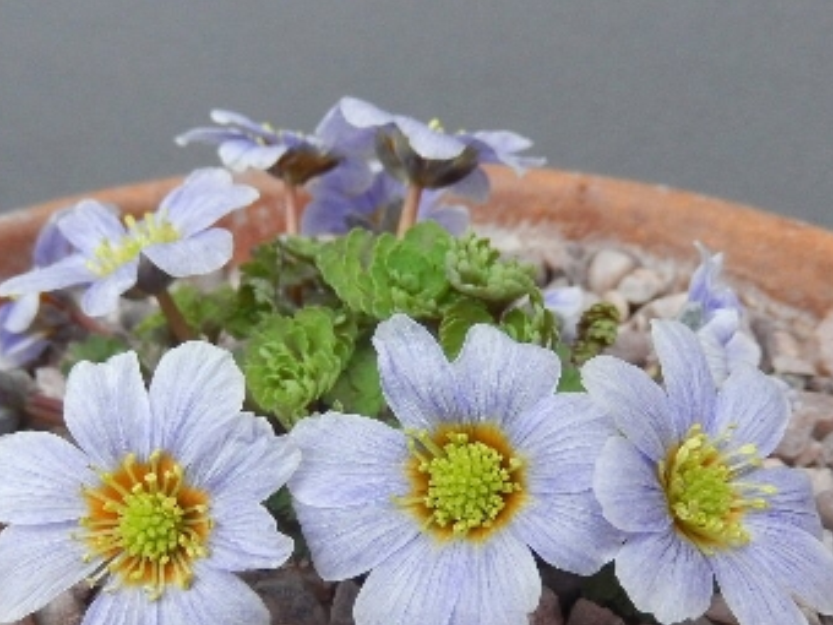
[request] Need depth of the green leaf near (x=295, y=361) from the camera. (in m)
[reply] About 0.166 m
[request] distance the pale blue flower near (x=454, y=496) and the flower petal near (x=493, y=601)
(in m)
[reply] About 0.011 m
[request] For this image, determine the depth of the flowering plant. (in m)
[reply] About 0.152 m
[request] So how far away from us is the flower petal near (x=493, y=601) in this picture? (in m)
[reply] About 0.148 m
[request] Report the depth value at the pale blue flower near (x=454, y=496). (in m)
[reply] About 0.153 m
[request] Taking depth into account, what's the distance between the green leaf near (x=295, y=361) and the yellow flower center near (x=145, y=523)? (in m)
[reply] About 0.023 m
[request] What's the depth to the point at (x=437, y=567)? (in m)
[reply] About 0.151 m
